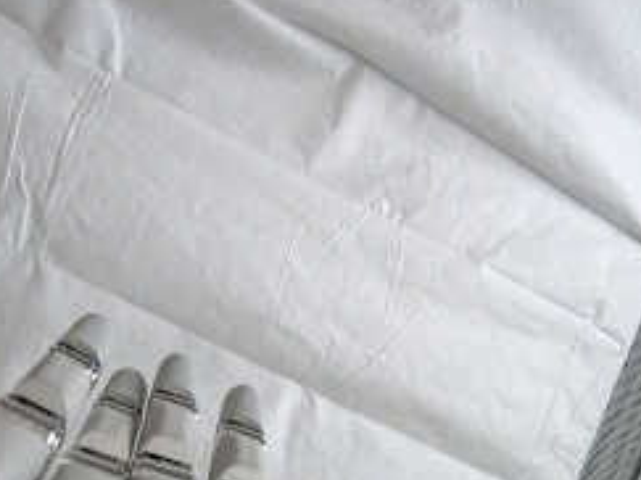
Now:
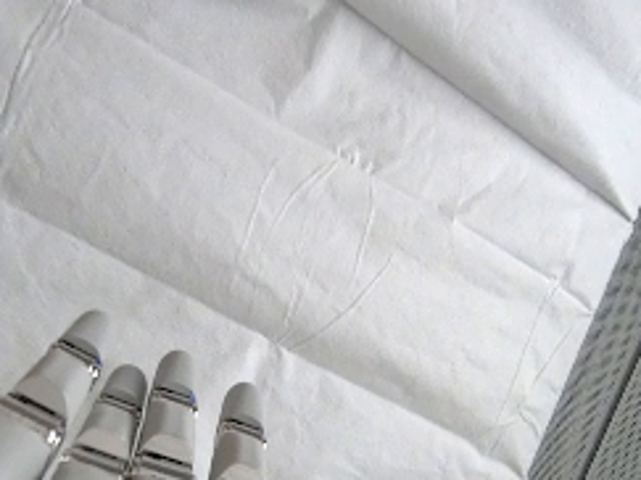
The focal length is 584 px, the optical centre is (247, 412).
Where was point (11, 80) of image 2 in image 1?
[56, 153]
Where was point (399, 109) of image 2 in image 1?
[425, 159]
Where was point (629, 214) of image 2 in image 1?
out of view
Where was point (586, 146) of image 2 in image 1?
[614, 187]
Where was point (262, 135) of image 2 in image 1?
[292, 192]
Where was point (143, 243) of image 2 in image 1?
[180, 299]
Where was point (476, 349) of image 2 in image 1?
[508, 390]
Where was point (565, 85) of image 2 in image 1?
[591, 129]
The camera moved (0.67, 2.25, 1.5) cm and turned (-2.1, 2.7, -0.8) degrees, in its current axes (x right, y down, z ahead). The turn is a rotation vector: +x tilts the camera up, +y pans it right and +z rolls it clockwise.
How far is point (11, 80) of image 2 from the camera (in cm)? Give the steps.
In image 1: (56, 153)
Lens distortion: small, but non-square pixels can throw off triangulation
Estimated depth ≈ 50.0 cm
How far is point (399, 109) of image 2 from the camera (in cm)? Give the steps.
In image 1: (425, 159)
Lens distortion: small, but non-square pixels can throw off triangulation
Estimated depth ≈ 62.2 cm
